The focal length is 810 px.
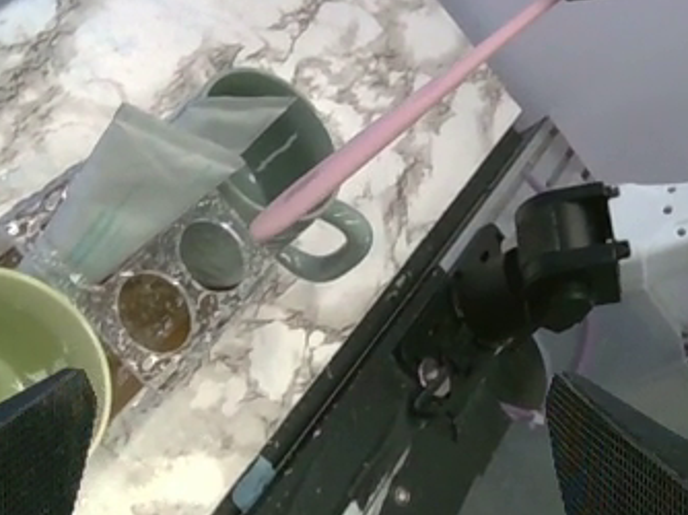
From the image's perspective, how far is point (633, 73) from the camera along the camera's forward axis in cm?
80.9

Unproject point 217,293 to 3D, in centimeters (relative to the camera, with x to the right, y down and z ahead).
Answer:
(-5.8, 1.7, 37.5)

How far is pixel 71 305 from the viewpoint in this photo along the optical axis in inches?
12.44

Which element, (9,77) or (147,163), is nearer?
(147,163)

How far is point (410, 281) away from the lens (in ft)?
2.093

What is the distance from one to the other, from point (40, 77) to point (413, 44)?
0.392 metres

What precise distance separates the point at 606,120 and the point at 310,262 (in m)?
0.485

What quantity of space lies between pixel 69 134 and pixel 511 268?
12.52 inches

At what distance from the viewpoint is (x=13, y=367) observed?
14.10 inches

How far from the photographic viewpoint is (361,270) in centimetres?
60.4

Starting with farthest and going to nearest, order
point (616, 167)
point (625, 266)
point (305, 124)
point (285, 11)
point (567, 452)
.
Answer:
point (616, 167)
point (285, 11)
point (625, 266)
point (305, 124)
point (567, 452)

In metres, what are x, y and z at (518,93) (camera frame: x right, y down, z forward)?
(0.188, -0.176, 0.873)

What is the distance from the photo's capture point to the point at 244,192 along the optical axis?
0.406 m

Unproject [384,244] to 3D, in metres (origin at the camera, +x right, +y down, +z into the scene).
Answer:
(0.032, -0.010, 0.634)

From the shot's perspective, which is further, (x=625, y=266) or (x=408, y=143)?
(x=408, y=143)

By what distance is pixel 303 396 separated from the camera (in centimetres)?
52.4

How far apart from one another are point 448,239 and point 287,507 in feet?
0.963

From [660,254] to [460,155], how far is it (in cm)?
26.3

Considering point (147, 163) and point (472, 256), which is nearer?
point (147, 163)

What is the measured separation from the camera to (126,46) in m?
0.545

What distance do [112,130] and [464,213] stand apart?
476 mm

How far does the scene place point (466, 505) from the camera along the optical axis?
0.572m

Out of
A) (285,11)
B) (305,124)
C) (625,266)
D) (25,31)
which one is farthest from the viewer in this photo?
(285,11)
